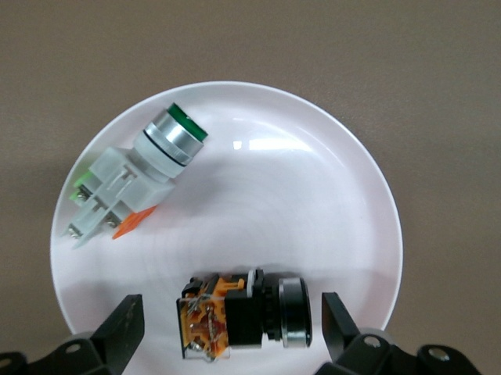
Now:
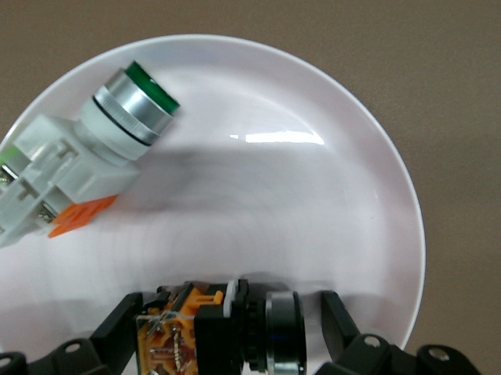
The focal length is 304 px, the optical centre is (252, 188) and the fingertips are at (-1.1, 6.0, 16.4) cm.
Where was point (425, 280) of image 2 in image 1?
[405, 269]
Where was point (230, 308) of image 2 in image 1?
[252, 290]
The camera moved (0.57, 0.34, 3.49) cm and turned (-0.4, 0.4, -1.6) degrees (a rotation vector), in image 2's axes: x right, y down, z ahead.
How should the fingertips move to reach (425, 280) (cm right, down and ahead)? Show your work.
Match in image 1: (405, 269)
Lens distortion: small
With the camera's turn undone = (405, 269) rotated by (0.4, -0.4, 1.6) degrees = (400, 271)
Parallax in x = 400 - 425 = -25 px
Pixels from centre = 400 - 252 = 148 px
Depth = (focal length * move right - pixels from centre * move ahead) / parallax = (304 * 0.57 - 148 * 3.49) / (-25) = (173.28 - 516.52) / (-25) = -343.24 / (-25) = 13.7 cm
Right of the camera = (x - centre x) * depth / focal length = (425 - 252) * 13.7 / 304 = 7.8 cm
Down from the camera = (y - centre y) * depth / focal length = (280 - 188) * 13.7 / 304 = 4.1 cm
Offset = (right, down, depth) - fingertips = (7.8, 4.1, 13.7) - (-1.1, 6.0, 16.4) = (8.9, -1.9, -2.7) cm
Between the fingers? no
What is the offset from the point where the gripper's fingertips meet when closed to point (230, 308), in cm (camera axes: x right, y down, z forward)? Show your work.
Match in image 1: (252, 290)
Lens distortion: small
With the camera's turn undone = (252, 290) rotated by (0.4, -0.4, 1.6) degrees = (247, 288)
Parallax in y = 288 - 308 = -20 px
Pixels from centre = 288 - 188 = 100 px
Depth = (focal length * move down - pixels from centre * move ahead) / parallax = (304 * 0.34 - 100 * 3.49) / (-20) = (103.36 - 349) / (-20) = -245.64 / (-20) = 12.3 cm
Right of the camera = (x - centre x) * depth / focal length = (230 - 252) * 12.3 / 304 = -0.9 cm
Down from the camera = (y - centre y) * depth / focal length = (308 - 188) * 12.3 / 304 = 4.9 cm
Offset = (right, down, depth) - fingertips = (-0.9, 4.9, 12.3) - (-1.1, 6.0, 16.4) = (0.2, -1.1, -4.1) cm
Between the fingers? maybe
